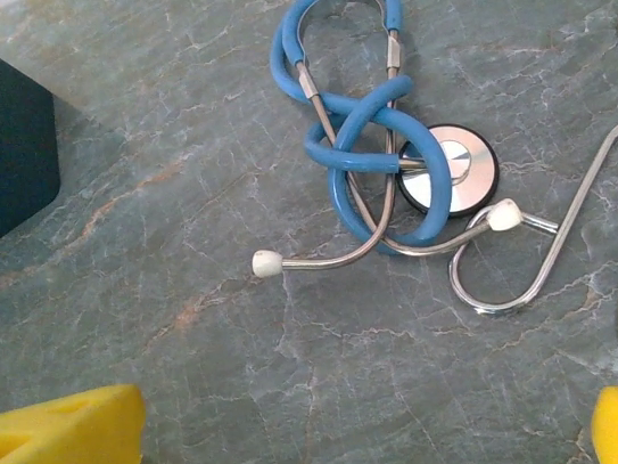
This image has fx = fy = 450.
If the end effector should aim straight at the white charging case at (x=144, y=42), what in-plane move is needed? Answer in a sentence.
I can't find the white charging case in this picture.

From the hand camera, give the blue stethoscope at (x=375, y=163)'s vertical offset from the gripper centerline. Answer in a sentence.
In the gripper frame, the vertical correction needed to align with the blue stethoscope at (x=375, y=163) is 0.018 m up.

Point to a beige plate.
This image doesn't seem to have a beige plate in it.

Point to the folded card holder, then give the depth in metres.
I can't see the folded card holder here.

